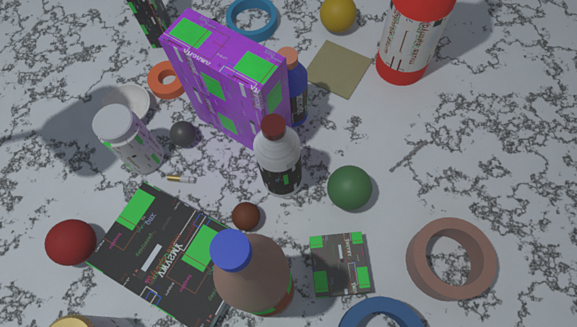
The ball at pixel (245, 216) lies at roughly 57.2 centimeters from the camera.
Pixel (292, 96) lies at roughly 58.4 centimeters from the camera.
Pixel (152, 10) lies at roughly 66.5 centimeters from the camera.
Pixel (325, 167) lies at roughly 64.0 centimeters from the camera.
Pixel (278, 0) lies at roughly 78.3 centimeters from the camera.
Pixel (171, 84) lies at roughly 69.5 centimeters from the camera.
Relative to the camera, pixel (233, 204) sits at a depth of 62.3 centimeters.
